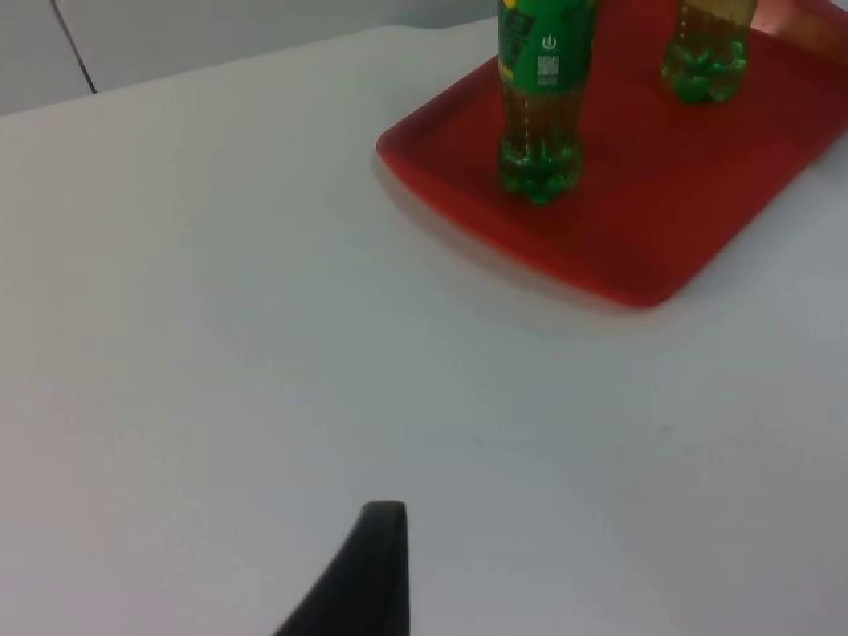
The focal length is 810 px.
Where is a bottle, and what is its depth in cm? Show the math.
Location: (546, 36)
Endpoints: (504, 102), (581, 102)
Size in pixels = 581 - 504 = 77 px
Physical size ≈ 4.9 cm
Depth = focal length × physical size / size in pixels = 810 × 4.9 / 77 = 51.5 cm
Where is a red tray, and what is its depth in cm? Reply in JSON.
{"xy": [679, 175], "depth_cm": 58.6}
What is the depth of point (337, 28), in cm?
73.2
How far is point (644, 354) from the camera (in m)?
0.491
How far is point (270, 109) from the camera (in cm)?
67.6
